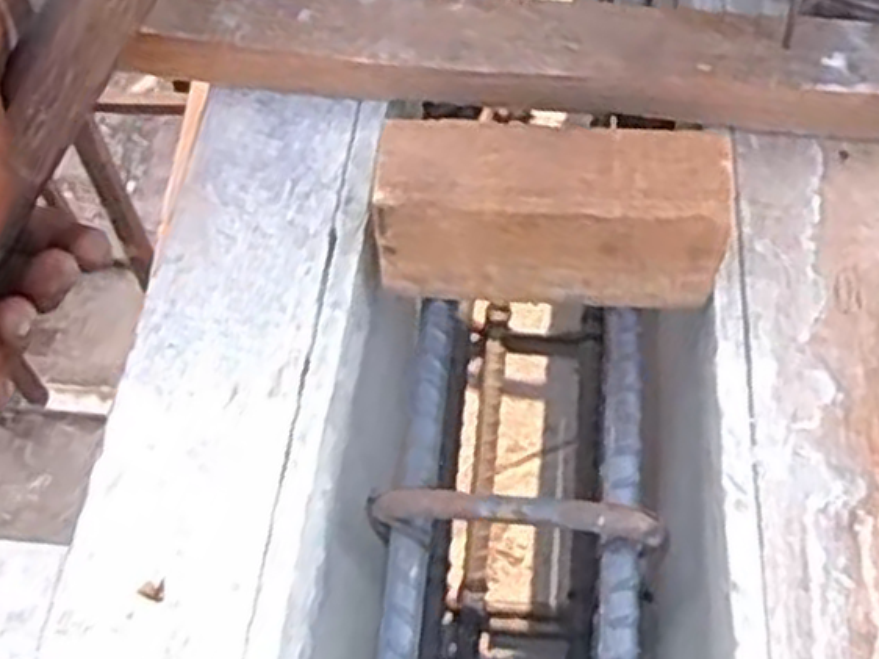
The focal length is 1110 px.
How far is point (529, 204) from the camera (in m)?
0.320
